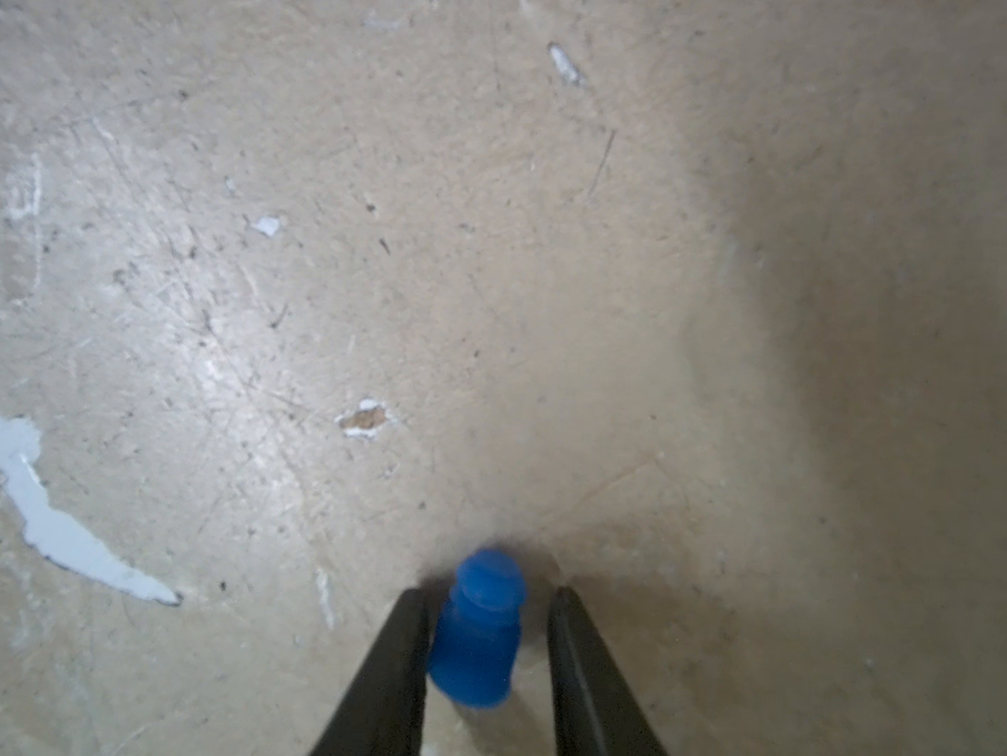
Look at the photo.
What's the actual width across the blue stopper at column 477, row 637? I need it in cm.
1.5 cm
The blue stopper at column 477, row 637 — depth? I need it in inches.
3.4 in from the camera.
